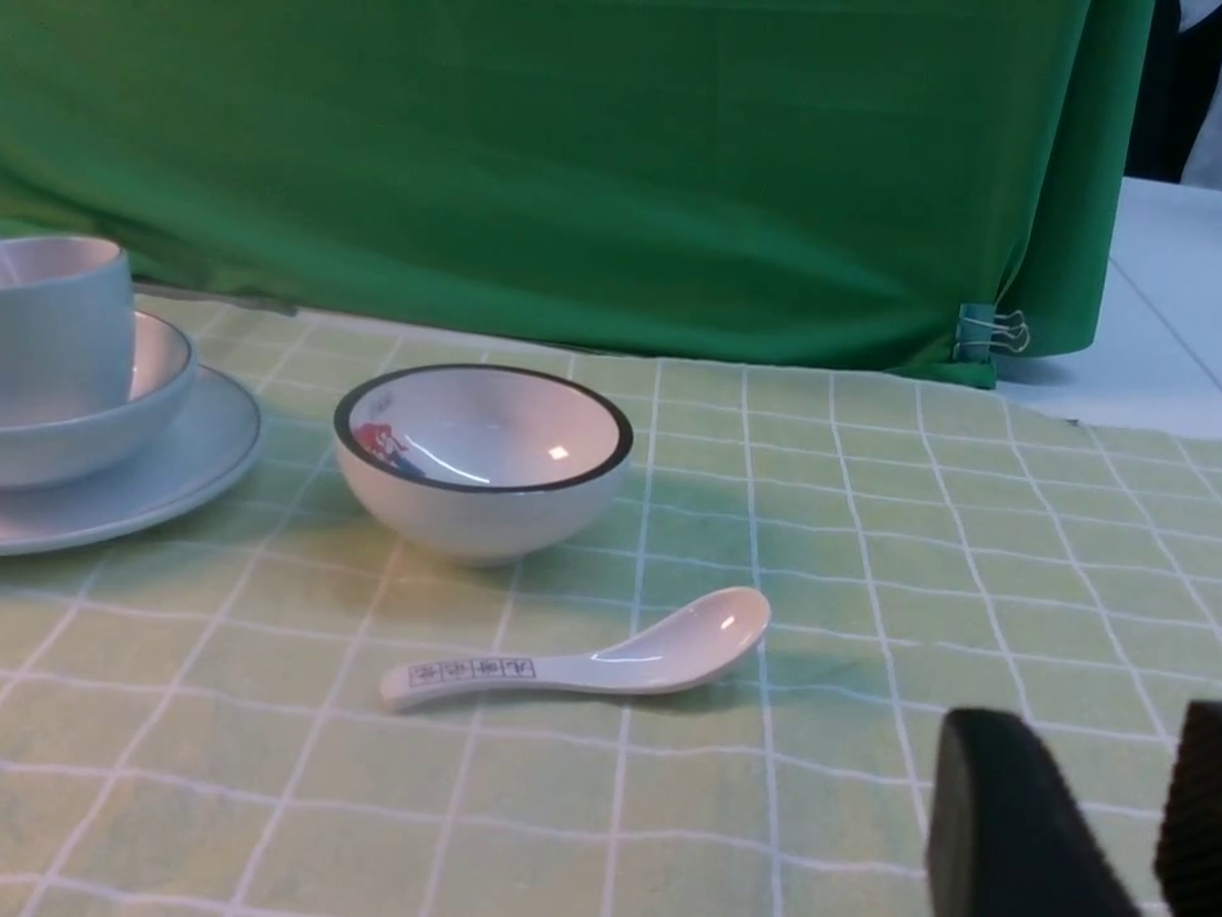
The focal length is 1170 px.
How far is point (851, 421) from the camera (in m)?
0.59
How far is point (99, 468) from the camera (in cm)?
42.3
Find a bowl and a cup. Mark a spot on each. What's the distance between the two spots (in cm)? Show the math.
Bowl: at (480, 446), depth ≈ 46.0 cm
Cup: at (27, 343), depth ≈ 41.9 cm
Gap in the image plane ≈ 15.9 cm
Depth gap = 46.0 − 41.9 = 4.1 cm
Distance = √(gap in the image plane² + depth gap²) = √(15.9² + 4.1²) = 16.4 cm
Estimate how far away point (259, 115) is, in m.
0.65
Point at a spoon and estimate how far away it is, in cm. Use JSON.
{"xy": [686, 649], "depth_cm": 37.9}
